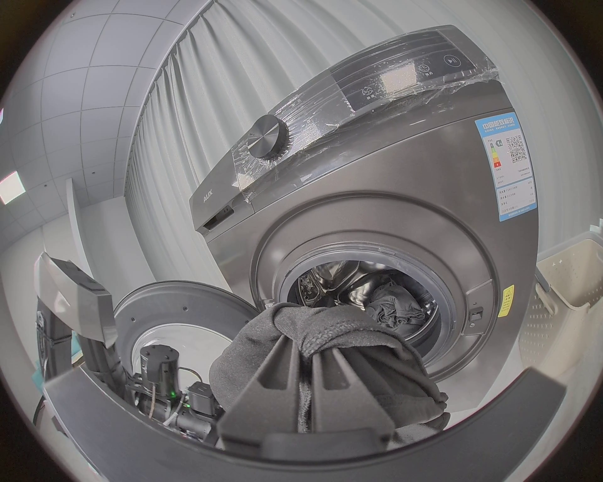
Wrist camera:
Operator: whether the spot at x=323, y=108 is farther from the viewer than the spot at x=283, y=178
Answer yes or no.
Robot: no
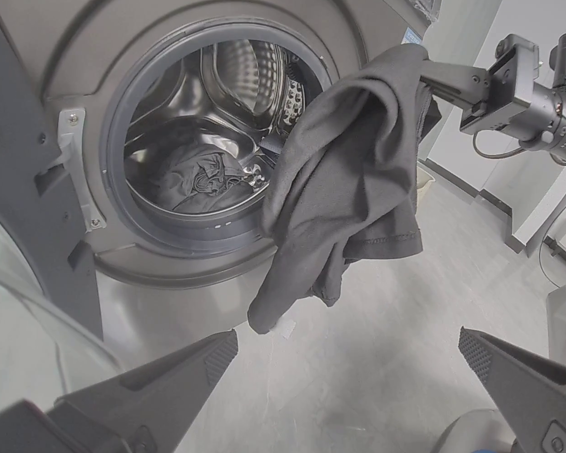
Operator: whether the spot at x=387, y=294 is farther from the viewer than the spot at x=552, y=269
Answer yes or no.
Robot: no
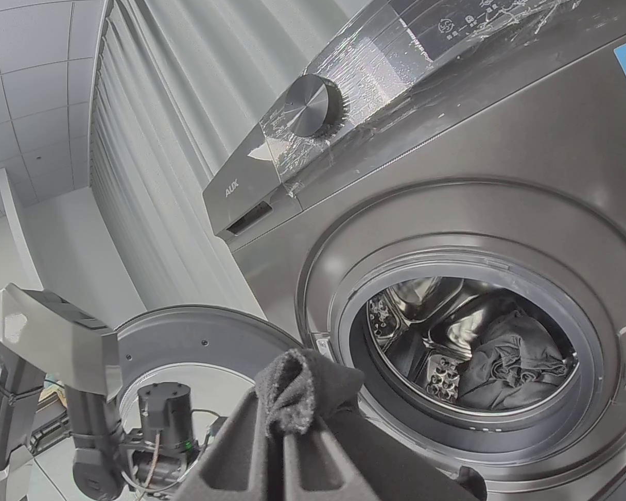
Operator: whether the spot at x=89, y=152 is farther from the viewer than the spot at x=397, y=192
Answer yes or no.
Robot: yes
